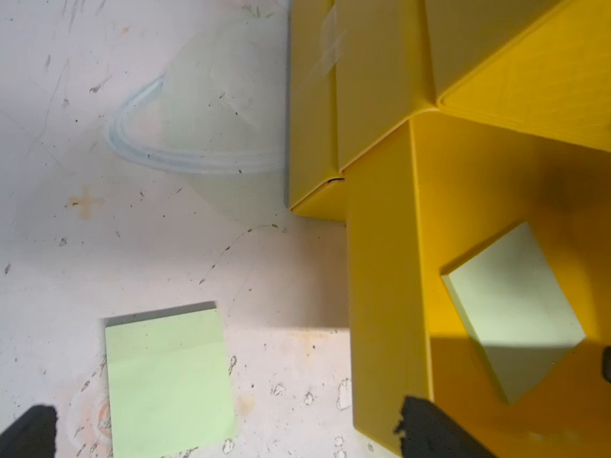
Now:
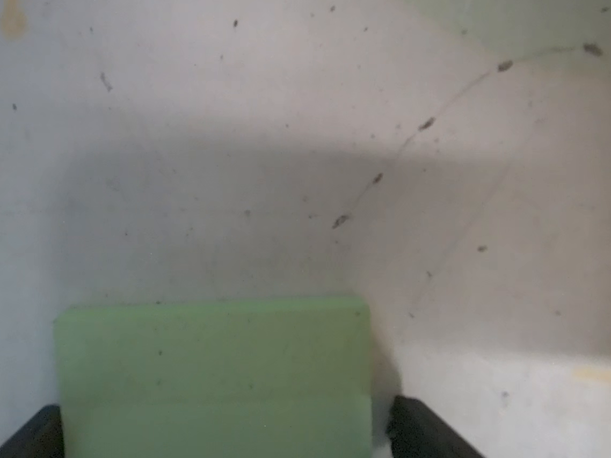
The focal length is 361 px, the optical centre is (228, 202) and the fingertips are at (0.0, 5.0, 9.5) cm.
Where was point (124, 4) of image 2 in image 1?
[126, 209]
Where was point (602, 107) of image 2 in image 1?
[280, 242]
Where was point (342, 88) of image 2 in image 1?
[199, 236]
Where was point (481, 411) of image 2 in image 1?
[258, 352]
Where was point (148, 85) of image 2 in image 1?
[133, 235]
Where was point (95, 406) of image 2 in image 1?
[121, 360]
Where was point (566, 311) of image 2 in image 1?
[280, 311]
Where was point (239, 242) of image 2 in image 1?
[165, 290]
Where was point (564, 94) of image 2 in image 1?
[268, 239]
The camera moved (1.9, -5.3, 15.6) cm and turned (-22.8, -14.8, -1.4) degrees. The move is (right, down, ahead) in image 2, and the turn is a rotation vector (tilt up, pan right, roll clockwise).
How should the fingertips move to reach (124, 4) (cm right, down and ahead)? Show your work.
Match in image 1: (126, 209)
Lens distortion: small
Corrected for the turn = (126, 209) rotated by (22.8, 14.8, 1.4) degrees = (221, 59)
Disparity in x = 221 - 124 = 97 px
Pixels from centre = 221 - 228 = -7 px
Depth = (focal length × move right - pixels from centre × move ahead) / disparity = (361 × 1.9 - (-7) × 15.6) / 97 = (685.9 - (-109.2)) / 97 = 795.1 / 97 = 8.2 cm
Right of the camera ≈ -2.4 cm
Down from the camera ≈ -4.2 cm
From the fingertips = (right, down, depth) - fingertips = (-2.4, -4.2, 8.2) - (0.0, 5.0, 9.5) = (-2.4, -9.2, -1.3) cm
Would the fingertips close on that exact spot? no
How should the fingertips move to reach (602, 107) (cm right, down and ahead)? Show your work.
Match in image 1: (280, 242)
Lens distortion: small
Corrected for the turn = (280, 242) rotated by (22.8, 14.8, 1.4) degrees = (387, 94)
Disparity in x = 387 - 602 = -215 px
Pixels from centre = 387 - 228 = 159 px
Depth = (focal length × move right - pixels from centre × move ahead) / disparity = (361 × 1.9 - 159 × 15.6) / (-215) = (685.9 - 2480.4) / (-215) = -1794.5 / (-215) = 8.3 cm
Right of the camera = (x - centre x) × depth / focal length = (602 - 228) × 8.3 / 361 = 8.6 cm
Down from the camera = (y - centre y) × depth / focal length = (107 - 202) × 8.3 / 361 = -2.2 cm
From the fingertips = (right, down, depth) - fingertips = (8.6, -2.2, 8.3) - (0.0, 5.0, 9.5) = (8.6, -7.2, -1.2) cm
Would the fingertips close on that exact spot? no
